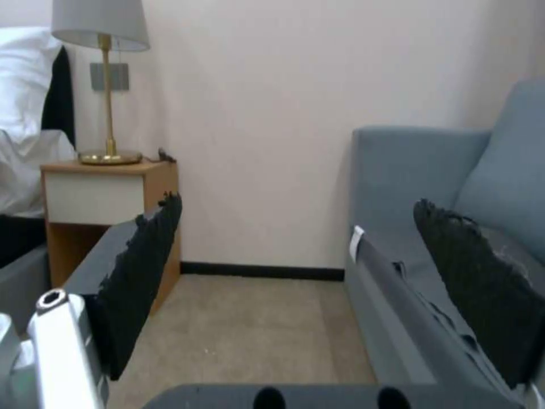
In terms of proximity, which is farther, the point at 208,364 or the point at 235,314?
the point at 235,314

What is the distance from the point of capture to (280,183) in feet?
4.37

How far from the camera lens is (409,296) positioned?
2.002ft

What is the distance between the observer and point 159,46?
1261mm

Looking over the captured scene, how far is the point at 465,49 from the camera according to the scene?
121.0 cm

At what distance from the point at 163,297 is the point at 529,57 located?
1758 mm

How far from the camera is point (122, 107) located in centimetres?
130.9

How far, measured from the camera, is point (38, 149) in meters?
1.09

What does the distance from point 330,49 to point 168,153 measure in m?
0.83

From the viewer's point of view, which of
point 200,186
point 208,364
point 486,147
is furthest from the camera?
point 200,186

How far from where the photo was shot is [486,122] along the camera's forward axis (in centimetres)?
125.2

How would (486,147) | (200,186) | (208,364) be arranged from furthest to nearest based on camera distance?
(200,186) → (486,147) → (208,364)

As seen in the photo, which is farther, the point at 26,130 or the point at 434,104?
the point at 434,104

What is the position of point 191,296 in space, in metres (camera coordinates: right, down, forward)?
(-0.366, 0.302, 1.229)

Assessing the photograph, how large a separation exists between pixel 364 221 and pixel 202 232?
2.512 feet

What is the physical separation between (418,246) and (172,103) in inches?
44.05

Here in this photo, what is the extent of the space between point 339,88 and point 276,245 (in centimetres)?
63.0

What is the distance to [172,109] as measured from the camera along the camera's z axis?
4.268 feet

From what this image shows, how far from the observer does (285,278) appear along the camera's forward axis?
138.8 centimetres

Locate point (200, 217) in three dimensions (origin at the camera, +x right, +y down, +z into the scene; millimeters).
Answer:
(-359, 46, 1367)

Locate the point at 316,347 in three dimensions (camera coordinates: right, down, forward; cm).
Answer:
(15.1, 37.6, 97.5)

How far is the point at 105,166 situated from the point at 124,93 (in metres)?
0.41
